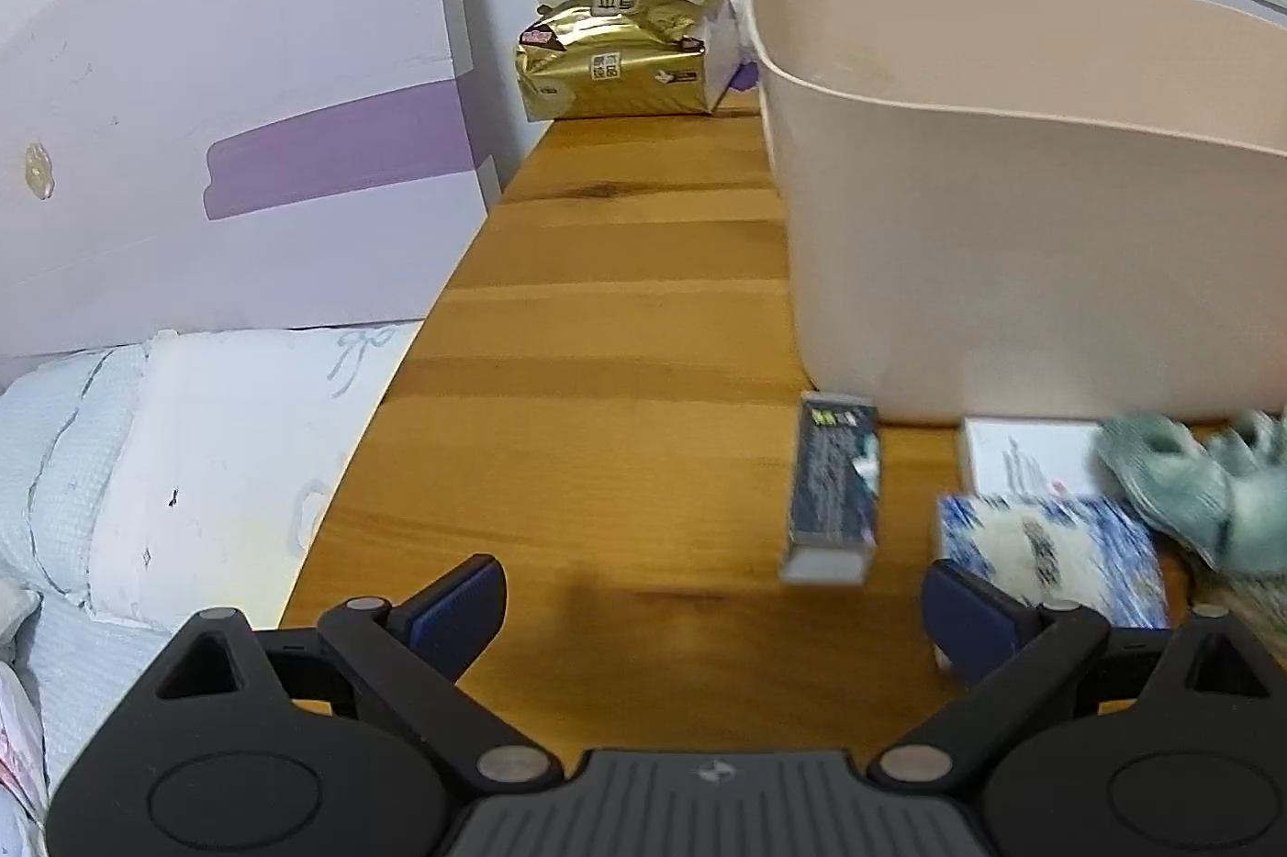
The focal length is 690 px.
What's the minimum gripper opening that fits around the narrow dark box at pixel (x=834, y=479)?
24 mm
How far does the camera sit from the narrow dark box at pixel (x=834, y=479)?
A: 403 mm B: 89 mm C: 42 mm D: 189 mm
D
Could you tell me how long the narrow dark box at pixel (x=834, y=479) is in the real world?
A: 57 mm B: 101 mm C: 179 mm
A
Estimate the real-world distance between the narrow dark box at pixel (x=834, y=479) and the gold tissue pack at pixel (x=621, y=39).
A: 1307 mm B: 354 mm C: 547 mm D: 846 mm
B
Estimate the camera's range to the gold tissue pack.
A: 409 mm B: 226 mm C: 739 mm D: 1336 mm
A
